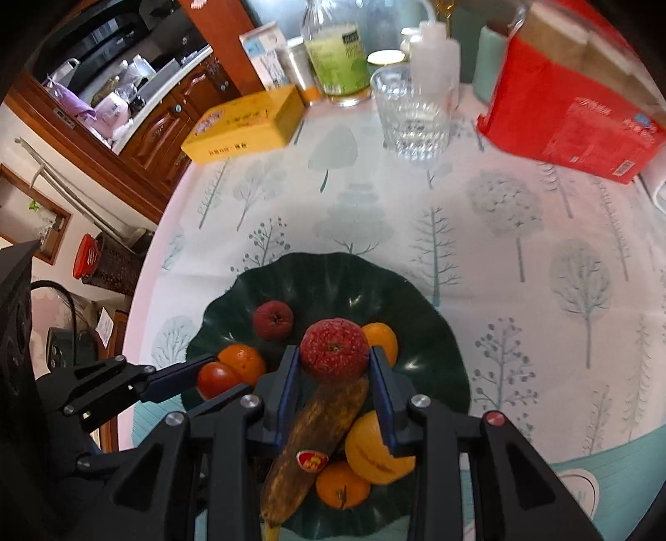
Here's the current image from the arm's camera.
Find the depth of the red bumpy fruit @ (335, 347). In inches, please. 4.2 in or so.
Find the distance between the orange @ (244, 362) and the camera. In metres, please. Looks like 0.180 m.
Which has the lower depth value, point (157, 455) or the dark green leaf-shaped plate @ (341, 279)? Point (157, 455), I think.
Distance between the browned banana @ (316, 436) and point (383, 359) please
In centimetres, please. Somewhere around 8.2 cm.
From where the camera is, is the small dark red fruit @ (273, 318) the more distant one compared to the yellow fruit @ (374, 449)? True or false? true
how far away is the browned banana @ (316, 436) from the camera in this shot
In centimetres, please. Somewhere near 14.4 cm.
